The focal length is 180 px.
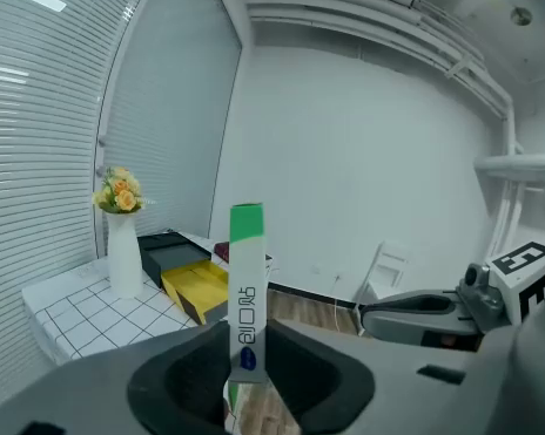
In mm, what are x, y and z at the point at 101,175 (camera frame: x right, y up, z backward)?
(-587, 168, -448)

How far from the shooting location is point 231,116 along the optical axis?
147.9 cm

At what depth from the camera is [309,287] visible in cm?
184.8

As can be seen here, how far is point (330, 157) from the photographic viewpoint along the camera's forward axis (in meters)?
1.604

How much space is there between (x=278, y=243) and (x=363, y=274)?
1.025 meters

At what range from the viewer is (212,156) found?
52.85 inches

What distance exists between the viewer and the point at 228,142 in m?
1.518

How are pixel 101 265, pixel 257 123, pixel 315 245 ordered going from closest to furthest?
pixel 101 265 < pixel 257 123 < pixel 315 245

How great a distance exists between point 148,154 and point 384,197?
1969 mm

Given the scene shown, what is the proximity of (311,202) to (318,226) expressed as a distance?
0.821 feet

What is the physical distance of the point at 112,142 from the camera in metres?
0.477

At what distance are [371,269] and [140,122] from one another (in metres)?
2.250

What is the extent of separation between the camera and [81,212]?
1.310ft

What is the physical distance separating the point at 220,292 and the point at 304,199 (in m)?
1.309

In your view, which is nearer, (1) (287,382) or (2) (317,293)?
(1) (287,382)

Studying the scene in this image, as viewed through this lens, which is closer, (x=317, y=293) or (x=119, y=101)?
(x=119, y=101)

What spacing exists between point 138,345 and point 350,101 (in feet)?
6.681

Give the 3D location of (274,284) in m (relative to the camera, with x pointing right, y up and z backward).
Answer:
(0.032, -0.732, -1.864)

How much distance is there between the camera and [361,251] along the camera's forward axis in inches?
70.34

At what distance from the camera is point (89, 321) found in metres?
0.233

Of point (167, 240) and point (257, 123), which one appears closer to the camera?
point (167, 240)

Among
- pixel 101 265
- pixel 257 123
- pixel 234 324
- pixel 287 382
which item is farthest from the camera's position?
pixel 257 123

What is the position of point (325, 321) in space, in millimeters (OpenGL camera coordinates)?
(561, -1021, -1584)
